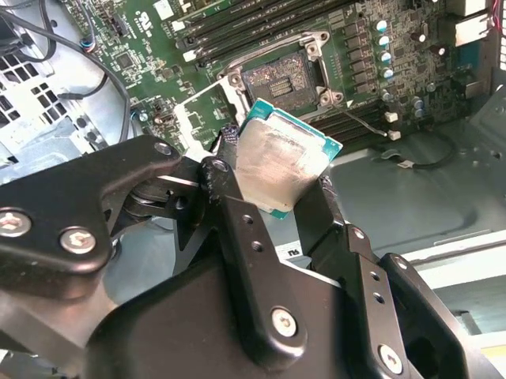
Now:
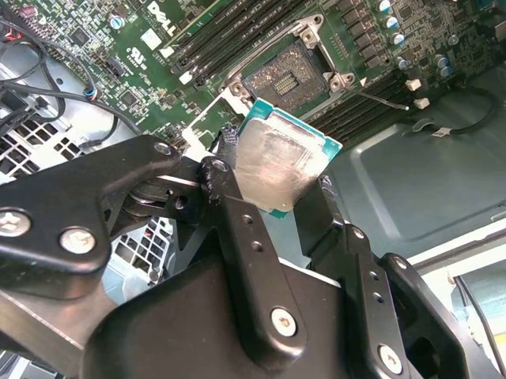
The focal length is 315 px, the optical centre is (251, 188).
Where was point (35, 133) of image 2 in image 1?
[14, 69]
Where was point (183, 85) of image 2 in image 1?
[185, 62]
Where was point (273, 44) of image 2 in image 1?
[279, 48]
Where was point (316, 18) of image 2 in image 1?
[323, 35]
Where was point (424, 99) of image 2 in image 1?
[397, 132]
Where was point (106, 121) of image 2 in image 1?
[93, 78]
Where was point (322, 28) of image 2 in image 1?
[326, 46]
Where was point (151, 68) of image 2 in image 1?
[156, 37]
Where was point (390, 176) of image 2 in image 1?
[354, 193]
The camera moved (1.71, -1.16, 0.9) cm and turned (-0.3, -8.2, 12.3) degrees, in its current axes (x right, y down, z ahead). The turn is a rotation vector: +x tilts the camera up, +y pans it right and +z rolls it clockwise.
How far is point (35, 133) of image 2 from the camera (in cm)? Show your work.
Same point in image 1: (14, 69)
Lens distortion: small
With the camera's turn undone = (14, 69) rotated by (0.3, 8.2, -12.3) degrees = (60, 122)
Disparity in x = 60 - 35 = 25 px
Pixels from centre = 60 - 251 = -191 px
Depth = (focal length * move right - pixels from centre * move ahead) / disparity = (315 * 1.71 - (-191) * 0.9) / 25 = (538.65 - (-171.9)) / 25 = 710.55 / 25 = 28.4 cm
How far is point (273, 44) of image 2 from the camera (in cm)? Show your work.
Same point in image 1: (279, 48)
Lens distortion: small
With the camera's turn undone = (279, 48) rotated by (0.3, 8.2, -12.3) degrees = (293, 36)
Disparity in x = 293 - 273 = 20 px
Pixels from centre = 293 - 251 = 42 px
Depth = (focal length * move right - pixels from centre * move ahead) / disparity = (315 * 1.71 - 42 * 0.9) / 20 = (538.65 - 37.8) / 20 = 500.85 / 20 = 25.0 cm
